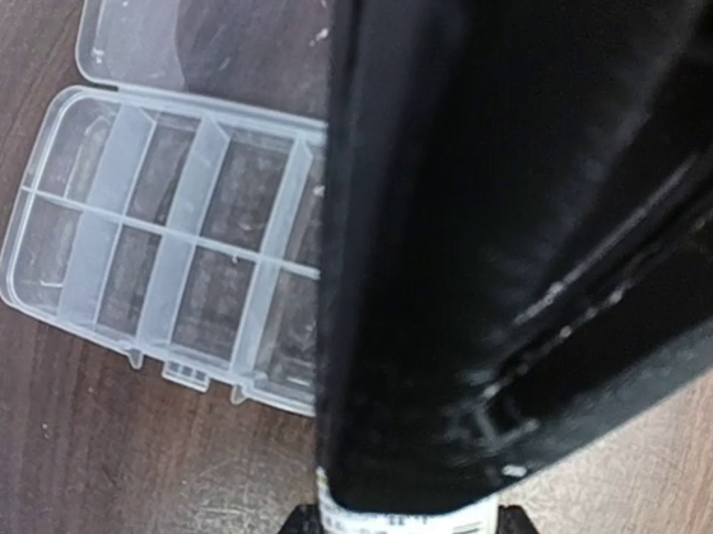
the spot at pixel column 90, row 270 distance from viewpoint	13.8 centimeters.
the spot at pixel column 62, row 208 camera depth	14.0 centimeters.
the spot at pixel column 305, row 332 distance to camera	13.2 centimeters.
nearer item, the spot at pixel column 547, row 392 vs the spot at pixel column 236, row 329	The spot at pixel column 547, row 392.
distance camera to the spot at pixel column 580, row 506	12.3 centimeters.
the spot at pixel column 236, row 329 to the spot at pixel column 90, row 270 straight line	5.0 centimeters.
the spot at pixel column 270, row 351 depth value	13.2 centimeters.
